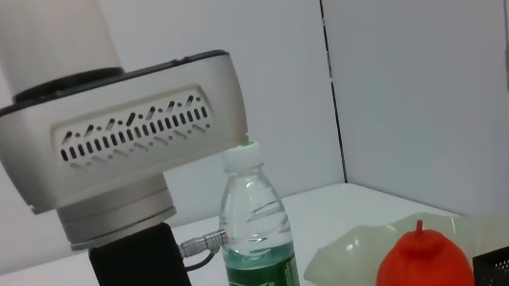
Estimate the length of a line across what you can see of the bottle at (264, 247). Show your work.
True size ≈ 5.7 cm
Endpoints: (224, 255), (292, 243)
Apparent size = √((292 - 224)² + (255 - 243)²) = 69 px
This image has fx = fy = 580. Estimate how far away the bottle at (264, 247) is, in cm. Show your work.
Depth = focal length × true size / apparent size = 580 × 5.7 / 69 = 47.9 cm
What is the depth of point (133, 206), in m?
0.272
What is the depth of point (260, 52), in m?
0.933
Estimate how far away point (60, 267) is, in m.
0.799
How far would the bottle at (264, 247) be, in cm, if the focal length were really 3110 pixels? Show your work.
Depth = focal length × true size / apparent size = 3110 × 5.7 / 69 = 256.9 cm
